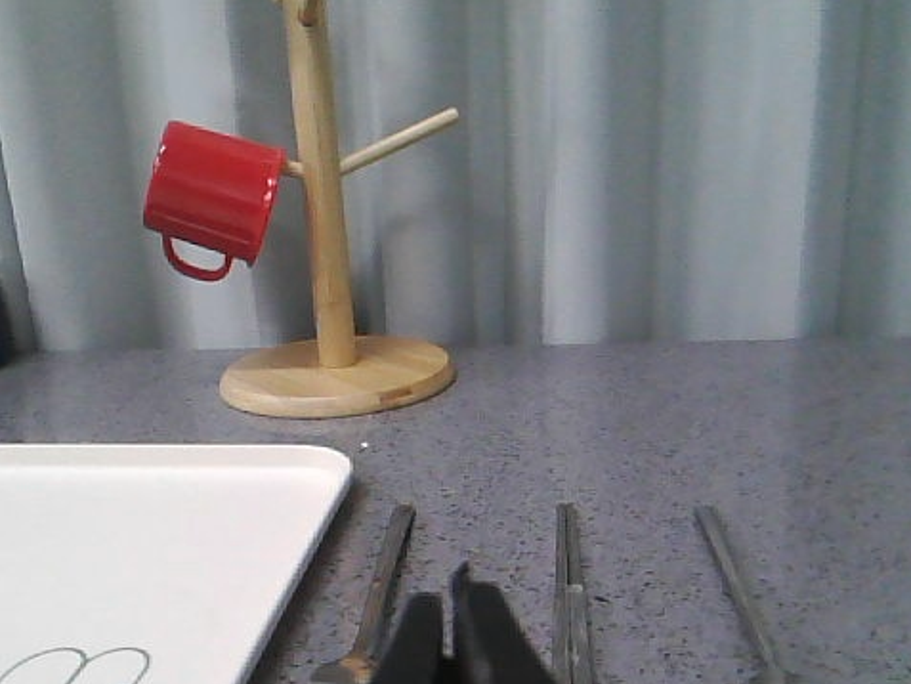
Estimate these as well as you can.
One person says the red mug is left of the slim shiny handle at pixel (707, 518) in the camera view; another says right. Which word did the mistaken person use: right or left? Right.
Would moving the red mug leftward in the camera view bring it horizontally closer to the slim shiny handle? No.
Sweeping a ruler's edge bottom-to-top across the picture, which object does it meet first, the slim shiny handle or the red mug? The slim shiny handle.
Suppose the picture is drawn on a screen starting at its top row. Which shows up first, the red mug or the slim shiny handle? The red mug.
